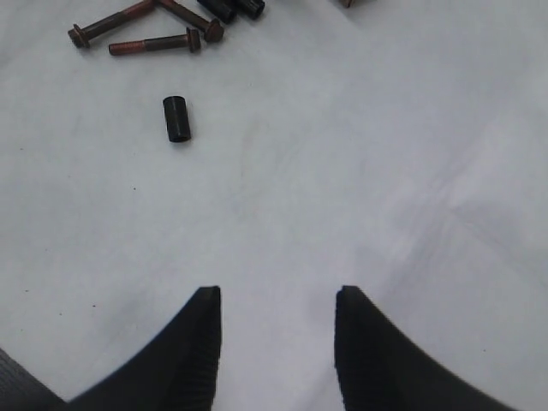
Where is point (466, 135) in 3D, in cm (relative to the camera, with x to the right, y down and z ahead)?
(16.5, -4.7, 37.4)

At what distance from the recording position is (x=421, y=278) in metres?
0.35

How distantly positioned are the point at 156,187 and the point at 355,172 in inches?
6.48

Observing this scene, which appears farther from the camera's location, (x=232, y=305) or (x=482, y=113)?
(x=482, y=113)

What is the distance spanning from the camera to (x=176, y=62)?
1.170 ft

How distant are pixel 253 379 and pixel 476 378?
0.578 feet

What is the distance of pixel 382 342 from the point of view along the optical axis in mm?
85

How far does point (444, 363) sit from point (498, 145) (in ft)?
0.63

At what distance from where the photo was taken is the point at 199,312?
3.85 inches

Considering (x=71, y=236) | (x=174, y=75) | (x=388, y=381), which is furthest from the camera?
(x=174, y=75)

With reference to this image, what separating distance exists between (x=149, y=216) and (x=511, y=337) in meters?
0.31

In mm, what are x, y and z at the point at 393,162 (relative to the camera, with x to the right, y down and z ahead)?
(98, -23, 362)

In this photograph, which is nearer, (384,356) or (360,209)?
(384,356)

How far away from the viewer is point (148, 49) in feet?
1.15

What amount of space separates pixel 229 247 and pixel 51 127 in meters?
0.17

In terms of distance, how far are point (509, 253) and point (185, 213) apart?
0.892 feet

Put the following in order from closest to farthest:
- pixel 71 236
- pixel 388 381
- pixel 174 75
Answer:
pixel 388 381
pixel 71 236
pixel 174 75

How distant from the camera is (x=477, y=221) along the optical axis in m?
0.36

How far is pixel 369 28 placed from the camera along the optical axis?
0.38 meters

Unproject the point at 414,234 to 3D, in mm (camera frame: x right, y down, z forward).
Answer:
(113, 38, 352)

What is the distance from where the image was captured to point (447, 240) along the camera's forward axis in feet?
1.16

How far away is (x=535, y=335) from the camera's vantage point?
34.7 centimetres

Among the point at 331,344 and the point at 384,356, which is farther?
the point at 331,344
